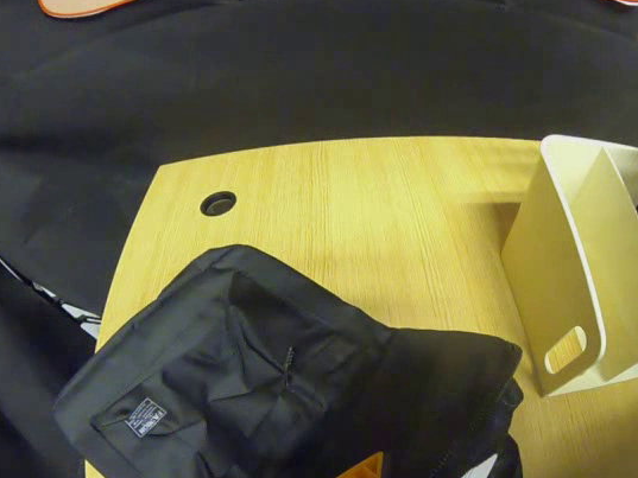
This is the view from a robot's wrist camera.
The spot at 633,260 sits 10.7 inches from the camera.
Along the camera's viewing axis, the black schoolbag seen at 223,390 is 12.1 inches out.
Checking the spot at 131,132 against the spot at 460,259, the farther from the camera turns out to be the spot at 131,132.
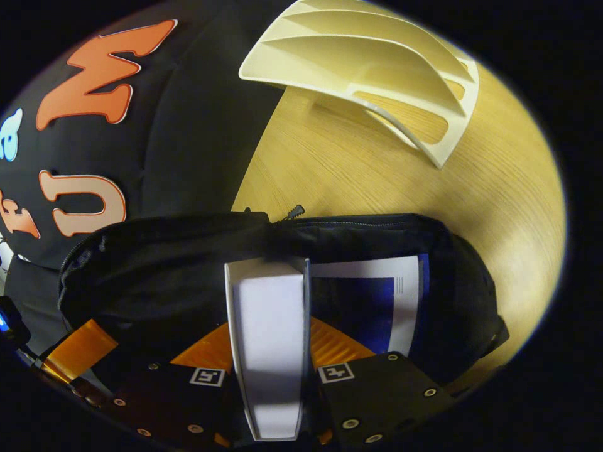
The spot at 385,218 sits 8.3 inches from the camera.
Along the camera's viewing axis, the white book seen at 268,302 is 3.3 inches out.
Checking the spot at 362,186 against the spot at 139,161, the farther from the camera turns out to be the spot at 139,161.
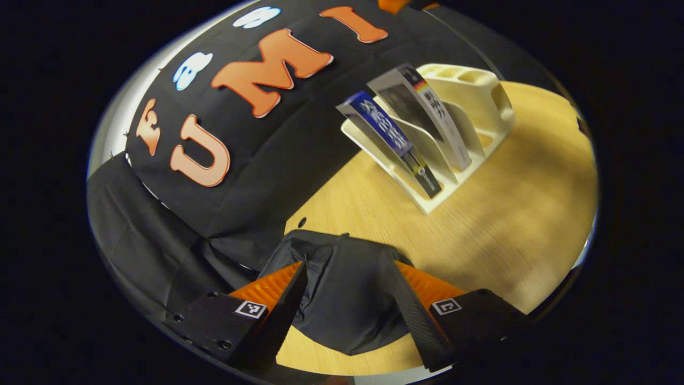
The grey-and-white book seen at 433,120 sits 9.1 inches from the camera.
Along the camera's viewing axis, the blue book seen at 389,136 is 9.0 inches out.
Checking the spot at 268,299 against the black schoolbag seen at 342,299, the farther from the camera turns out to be the black schoolbag seen at 342,299.
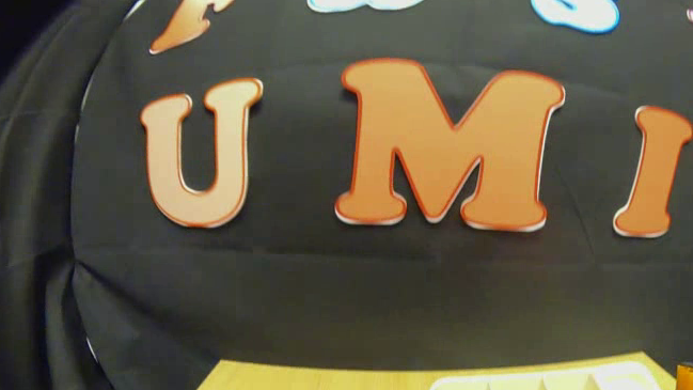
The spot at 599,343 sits 20.3 inches from the camera.
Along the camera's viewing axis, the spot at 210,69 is 25.9 inches out.
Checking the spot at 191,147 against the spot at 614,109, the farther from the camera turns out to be the spot at 191,147.
